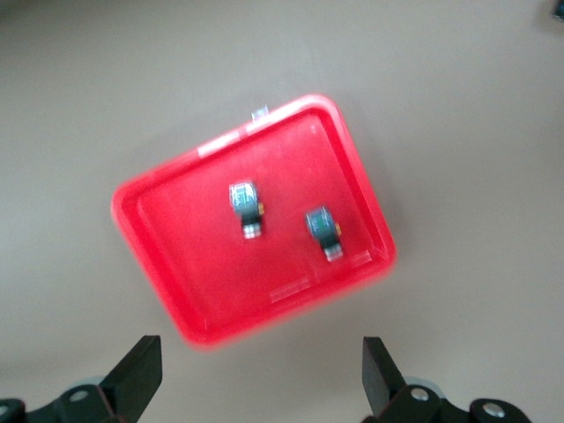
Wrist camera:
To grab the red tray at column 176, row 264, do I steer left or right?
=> Left.
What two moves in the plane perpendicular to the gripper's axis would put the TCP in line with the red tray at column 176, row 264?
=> 0.150 m left, then 0.041 m down.
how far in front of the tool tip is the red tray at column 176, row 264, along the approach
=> Approximately 0.337 m.
